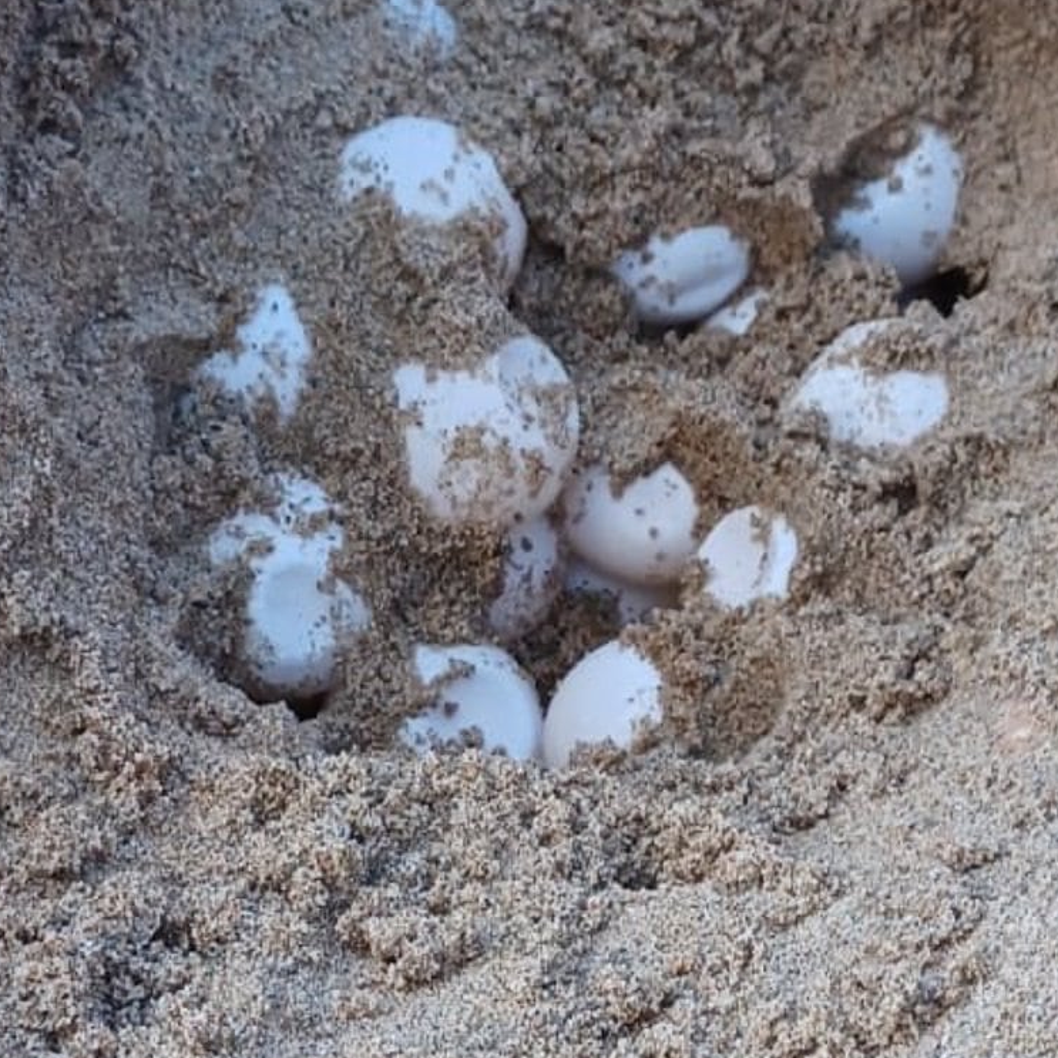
[INFO] max dimension of the turtle egg @ (292,594): 4 cm
[INFO] the turtle egg @ (292,594) depth value: 57 cm
